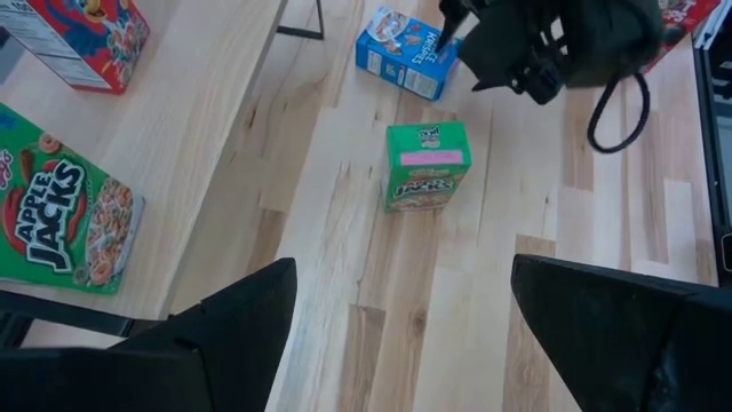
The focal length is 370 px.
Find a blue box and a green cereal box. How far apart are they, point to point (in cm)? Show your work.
Blue box: pixel (397, 40), depth: about 45.5 cm
Green cereal box: pixel (428, 150), depth: about 32.4 cm
Offset across the image: about 15.7 cm
Depth offset = 45.5 - 32.4 = 13.1 cm
Total distance = sqrt(offset across the image^2 + depth offset^2) = sqrt(15.7^2 + 13.1^2) = 20.4 cm
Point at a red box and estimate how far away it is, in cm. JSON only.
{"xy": [679, 21], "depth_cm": 43.1}
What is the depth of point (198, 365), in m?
0.059
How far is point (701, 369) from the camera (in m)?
0.052
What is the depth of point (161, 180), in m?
0.279
